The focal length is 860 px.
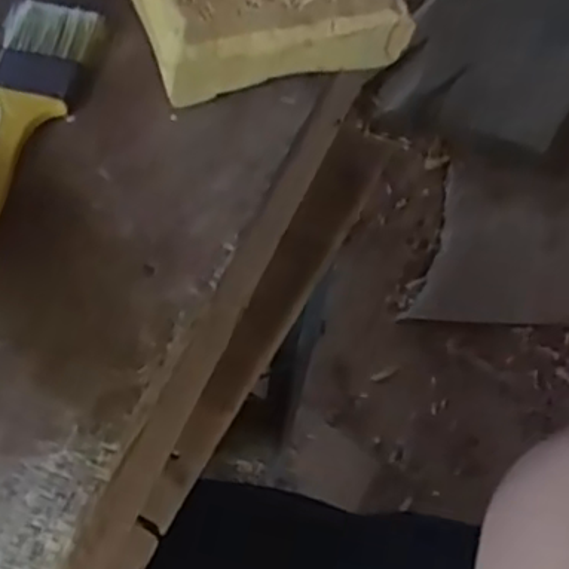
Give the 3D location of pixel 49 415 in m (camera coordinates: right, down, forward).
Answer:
(-0.102, 0.057, 0.369)

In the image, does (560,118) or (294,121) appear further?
(560,118)

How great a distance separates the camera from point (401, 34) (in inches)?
18.27

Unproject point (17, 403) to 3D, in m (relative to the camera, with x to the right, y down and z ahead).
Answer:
(-0.117, 0.052, 0.369)

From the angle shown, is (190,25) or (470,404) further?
(470,404)

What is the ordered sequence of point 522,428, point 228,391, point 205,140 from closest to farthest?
point 205,140
point 228,391
point 522,428

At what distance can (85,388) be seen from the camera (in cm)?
37.5

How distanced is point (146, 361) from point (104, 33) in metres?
0.195

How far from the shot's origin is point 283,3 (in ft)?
1.479

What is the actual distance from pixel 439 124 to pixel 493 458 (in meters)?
0.547

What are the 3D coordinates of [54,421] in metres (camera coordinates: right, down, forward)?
(-0.100, 0.059, 0.368)

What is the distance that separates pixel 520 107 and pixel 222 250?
3.611ft

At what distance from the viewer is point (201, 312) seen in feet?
1.326

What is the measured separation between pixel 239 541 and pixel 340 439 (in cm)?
46.7

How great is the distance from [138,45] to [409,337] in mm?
842

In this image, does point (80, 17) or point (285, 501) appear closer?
point (80, 17)

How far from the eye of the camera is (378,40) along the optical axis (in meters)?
0.460

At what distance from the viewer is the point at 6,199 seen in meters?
0.416

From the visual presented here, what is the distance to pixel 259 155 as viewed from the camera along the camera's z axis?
0.450 m

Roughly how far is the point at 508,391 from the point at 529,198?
1.059 feet

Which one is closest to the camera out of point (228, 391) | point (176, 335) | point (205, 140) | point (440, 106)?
point (176, 335)

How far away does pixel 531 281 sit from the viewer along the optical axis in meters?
1.273

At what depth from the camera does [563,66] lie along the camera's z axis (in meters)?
1.385
